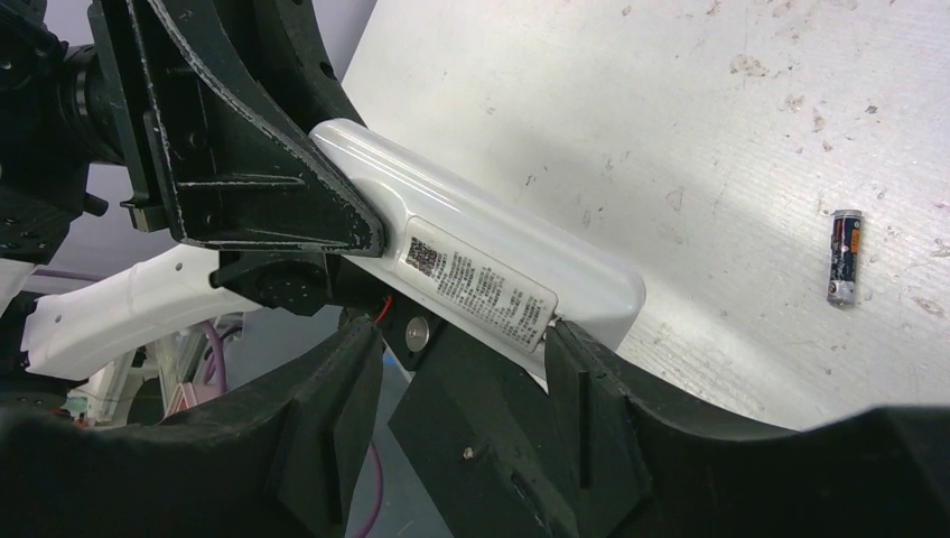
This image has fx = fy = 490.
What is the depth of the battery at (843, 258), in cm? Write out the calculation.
Real span ≈ 4.3 cm
Edge pixels: (841, 305), (847, 209)
Span in pixels = sqrt((847 - 841)^2 + (305 - 209)^2) = 96 px
Distance from the camera = focal length * real span / span in pixels = 490 * 4.3 / 96 = 21.9 cm
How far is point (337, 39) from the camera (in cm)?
60.2
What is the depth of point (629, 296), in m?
0.141
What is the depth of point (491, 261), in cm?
15.2
